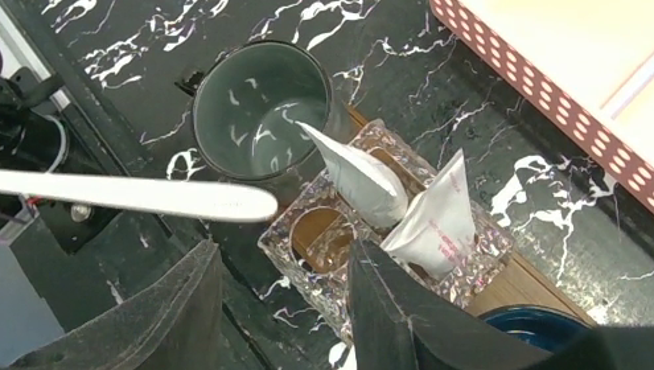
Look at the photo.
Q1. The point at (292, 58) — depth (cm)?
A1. Around 35.3 cm.

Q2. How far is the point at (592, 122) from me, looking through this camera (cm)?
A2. Around 33.8 cm.

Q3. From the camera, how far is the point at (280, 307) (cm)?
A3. Around 42.2 cm.

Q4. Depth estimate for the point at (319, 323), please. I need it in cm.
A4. Around 41.2 cm.

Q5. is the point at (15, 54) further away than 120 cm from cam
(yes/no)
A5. No.

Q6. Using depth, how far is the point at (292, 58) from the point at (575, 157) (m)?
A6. Around 0.202 m.

